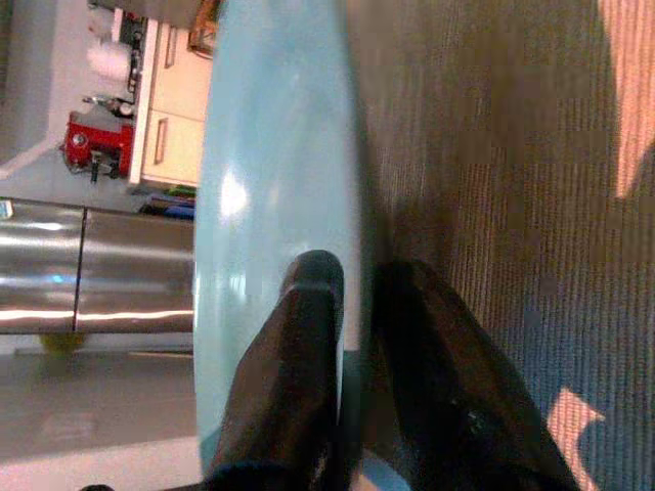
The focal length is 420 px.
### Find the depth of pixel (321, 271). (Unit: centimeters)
From where the picture was taken, pixel (321, 271) is about 9 cm away.

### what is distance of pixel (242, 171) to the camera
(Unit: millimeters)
The camera is separated from pixel (242, 171) by 203 mm.

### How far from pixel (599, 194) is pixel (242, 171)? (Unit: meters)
Straight-line distance, pixel (242, 171) to pixel (599, 194): 0.16 m.

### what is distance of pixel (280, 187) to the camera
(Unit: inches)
The range from the camera to pixel (280, 187) is 7 in.

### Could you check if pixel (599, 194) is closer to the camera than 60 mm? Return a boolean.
False

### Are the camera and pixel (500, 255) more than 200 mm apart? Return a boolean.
False

